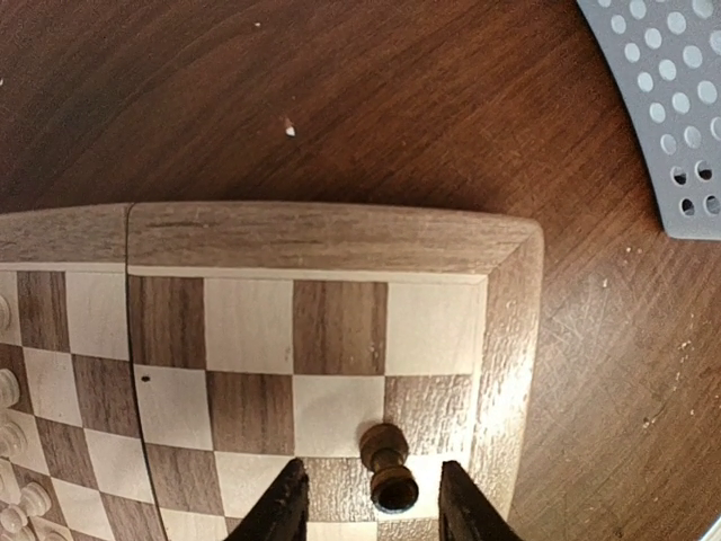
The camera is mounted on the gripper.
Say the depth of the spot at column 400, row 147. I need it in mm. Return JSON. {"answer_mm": 140}
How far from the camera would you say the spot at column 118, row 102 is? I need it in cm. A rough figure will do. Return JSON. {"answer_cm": 13}
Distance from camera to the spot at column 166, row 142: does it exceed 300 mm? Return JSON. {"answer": false}
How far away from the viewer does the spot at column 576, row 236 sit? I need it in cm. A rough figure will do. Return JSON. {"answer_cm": 15}
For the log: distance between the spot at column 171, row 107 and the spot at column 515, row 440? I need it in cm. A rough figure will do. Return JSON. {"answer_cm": 19}
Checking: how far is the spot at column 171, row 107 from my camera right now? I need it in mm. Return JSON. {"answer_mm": 131}
